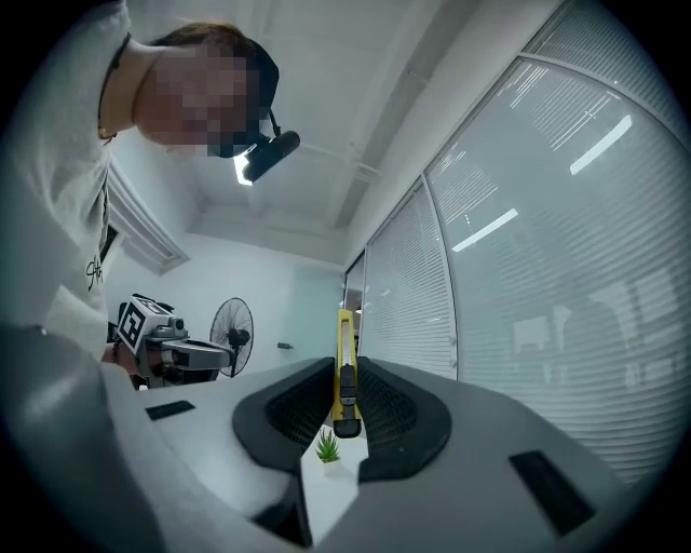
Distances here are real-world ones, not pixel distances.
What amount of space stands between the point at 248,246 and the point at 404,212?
246.0 centimetres

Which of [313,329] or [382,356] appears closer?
[382,356]

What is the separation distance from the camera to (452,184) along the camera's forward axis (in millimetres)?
791

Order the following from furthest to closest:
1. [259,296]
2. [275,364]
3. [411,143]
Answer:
[259,296] → [275,364] → [411,143]

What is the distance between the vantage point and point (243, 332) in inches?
56.43

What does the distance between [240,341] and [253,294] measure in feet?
3.29

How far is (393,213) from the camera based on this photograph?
149.9cm

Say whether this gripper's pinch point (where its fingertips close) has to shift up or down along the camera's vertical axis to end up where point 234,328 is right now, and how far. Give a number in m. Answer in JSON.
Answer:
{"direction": "down", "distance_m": 0.473}

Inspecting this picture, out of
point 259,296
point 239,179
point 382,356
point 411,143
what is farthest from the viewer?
point 259,296

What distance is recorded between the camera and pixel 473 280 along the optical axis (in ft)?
1.98

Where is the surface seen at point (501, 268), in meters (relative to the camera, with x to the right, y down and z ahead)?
(0.578, -0.034, 0.485)

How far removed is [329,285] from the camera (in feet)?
8.73

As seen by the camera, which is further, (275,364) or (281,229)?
(281,229)

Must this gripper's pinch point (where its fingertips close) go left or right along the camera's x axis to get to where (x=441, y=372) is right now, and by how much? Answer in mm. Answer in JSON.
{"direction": "right", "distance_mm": 437}

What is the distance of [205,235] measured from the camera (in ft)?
7.46

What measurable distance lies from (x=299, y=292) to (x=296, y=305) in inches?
8.30

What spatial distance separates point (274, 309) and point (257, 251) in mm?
1041

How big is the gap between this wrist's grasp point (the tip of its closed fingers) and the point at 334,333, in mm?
2449

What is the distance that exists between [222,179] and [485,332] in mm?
3665

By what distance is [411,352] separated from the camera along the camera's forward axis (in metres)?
0.88

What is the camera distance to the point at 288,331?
7.270 feet

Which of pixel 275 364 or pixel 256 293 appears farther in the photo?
pixel 256 293

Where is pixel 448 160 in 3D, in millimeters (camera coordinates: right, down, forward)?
(648, -765, 833)

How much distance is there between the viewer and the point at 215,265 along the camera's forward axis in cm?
218.4

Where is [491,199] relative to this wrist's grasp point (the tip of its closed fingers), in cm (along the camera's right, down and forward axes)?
(63.8, -39.9, 43.8)

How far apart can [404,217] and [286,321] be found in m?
2.04

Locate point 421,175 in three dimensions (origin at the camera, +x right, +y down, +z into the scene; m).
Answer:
(0.570, -0.805, 1.104)
